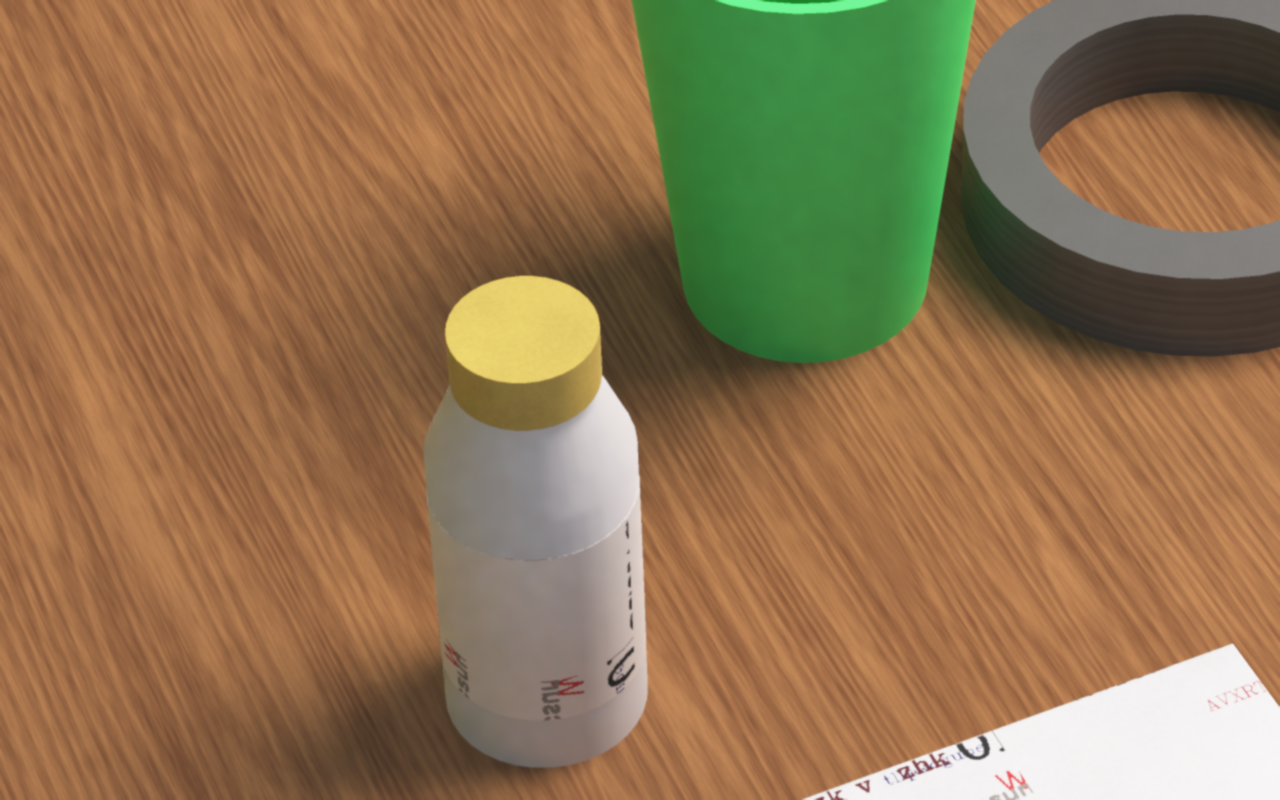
> From the camera, how far is the bottle near (x=535, y=530)?
34.4 in
> Which is the closer of the two, point (x=493, y=160) or point (x=609, y=624)?
Point (x=609, y=624)
> Less than 20 in between the lens and point (x=657, y=205)? Return a boolean.
False
> Depth estimate for point (x=65, y=18), please.
43.4 in
> Point (x=1111, y=167) — depth?
41.4 in
> At what distance from the camera does point (x=575, y=273) appear?
40.6 in
> what is distance between the bottle near (x=535, y=530) and point (x=657, y=205)
7.4 in
> How far is point (x=975, y=53) from where the picture was taken?
42.6 in
